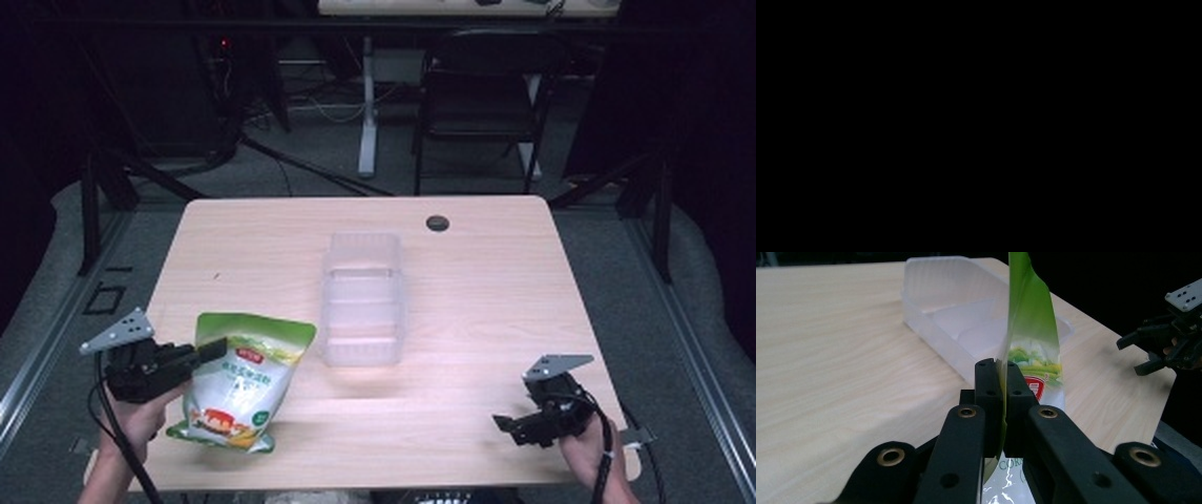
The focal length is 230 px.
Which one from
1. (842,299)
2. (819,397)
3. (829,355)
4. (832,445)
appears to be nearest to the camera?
(832,445)

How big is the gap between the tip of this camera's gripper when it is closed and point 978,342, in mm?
270

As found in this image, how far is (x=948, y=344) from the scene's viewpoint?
30.0 centimetres

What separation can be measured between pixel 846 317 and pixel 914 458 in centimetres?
35.6

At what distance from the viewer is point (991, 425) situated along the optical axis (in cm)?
8.6

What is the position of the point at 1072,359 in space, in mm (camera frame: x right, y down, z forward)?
(179, -36, 440)

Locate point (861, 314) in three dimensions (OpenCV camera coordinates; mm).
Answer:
(-185, -101, 359)

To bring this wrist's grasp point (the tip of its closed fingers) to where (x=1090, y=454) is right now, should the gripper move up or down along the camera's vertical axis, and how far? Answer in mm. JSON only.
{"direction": "down", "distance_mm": 17}

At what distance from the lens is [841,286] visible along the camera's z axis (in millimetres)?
395

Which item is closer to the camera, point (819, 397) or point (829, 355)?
point (819, 397)

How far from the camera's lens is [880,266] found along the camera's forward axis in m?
0.493

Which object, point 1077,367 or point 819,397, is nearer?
point 819,397

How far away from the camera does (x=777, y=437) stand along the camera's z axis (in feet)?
0.674

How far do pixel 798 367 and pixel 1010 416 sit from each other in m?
0.282

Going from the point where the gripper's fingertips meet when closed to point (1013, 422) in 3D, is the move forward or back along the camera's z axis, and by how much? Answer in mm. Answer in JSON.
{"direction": "back", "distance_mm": 27}

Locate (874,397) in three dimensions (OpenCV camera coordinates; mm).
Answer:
(-120, 22, 261)

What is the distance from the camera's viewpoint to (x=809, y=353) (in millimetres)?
279

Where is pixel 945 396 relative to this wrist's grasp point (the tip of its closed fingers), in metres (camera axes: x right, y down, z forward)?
(-0.052, 0.021, 0.180)

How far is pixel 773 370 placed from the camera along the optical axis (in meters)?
0.250

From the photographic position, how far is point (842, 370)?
0.275 meters

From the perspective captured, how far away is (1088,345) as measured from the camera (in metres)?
0.499

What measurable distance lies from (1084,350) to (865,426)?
1.425ft

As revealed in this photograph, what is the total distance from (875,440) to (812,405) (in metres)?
0.077

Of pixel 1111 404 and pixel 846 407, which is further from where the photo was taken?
pixel 1111 404

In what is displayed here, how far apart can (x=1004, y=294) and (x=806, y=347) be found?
292 millimetres

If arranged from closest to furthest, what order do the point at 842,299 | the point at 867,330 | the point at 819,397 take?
the point at 819,397, the point at 867,330, the point at 842,299

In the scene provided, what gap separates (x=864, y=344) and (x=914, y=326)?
7.5 centimetres
